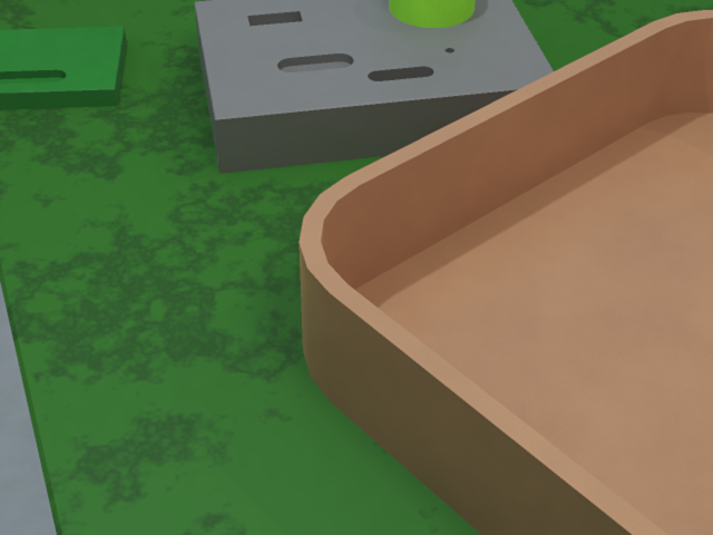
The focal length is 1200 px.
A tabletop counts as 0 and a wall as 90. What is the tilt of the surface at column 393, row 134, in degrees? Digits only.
90
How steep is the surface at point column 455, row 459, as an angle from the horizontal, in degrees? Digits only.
90
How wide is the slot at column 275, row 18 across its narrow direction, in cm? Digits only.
1.1
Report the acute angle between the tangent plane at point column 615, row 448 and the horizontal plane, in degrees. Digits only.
0
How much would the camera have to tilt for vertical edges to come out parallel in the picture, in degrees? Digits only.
41
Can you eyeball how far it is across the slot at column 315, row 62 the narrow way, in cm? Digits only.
1.4
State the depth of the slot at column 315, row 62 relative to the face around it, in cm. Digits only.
0.5
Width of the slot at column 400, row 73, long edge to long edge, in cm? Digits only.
1.0
